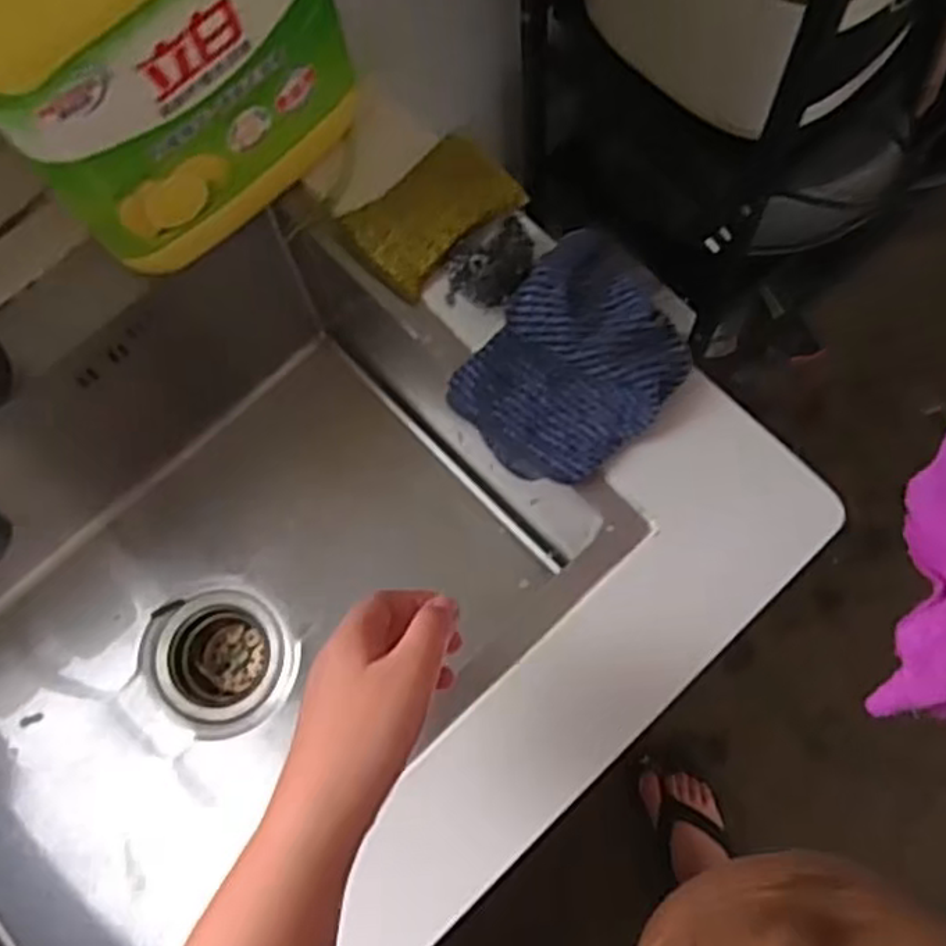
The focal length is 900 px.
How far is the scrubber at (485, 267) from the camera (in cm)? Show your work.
Edges: (501, 218), (501, 308)
Real size ~ 6.1 cm
Size in the image = 308 - 218 = 90 px
Depth = focal length * real size / size in the image = 900 * 6.1 / 90 = 61.0 cm
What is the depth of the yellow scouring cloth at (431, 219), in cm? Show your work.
Edges: (366, 268), (490, 157)
Real size ~ 11.8 cm
Size in the image = sqrt((490 - 366)**2 + (268 - 157)**2) = 166 px
Depth = focal length * real size / size in the image = 900 * 11.8 / 166 = 64.0 cm
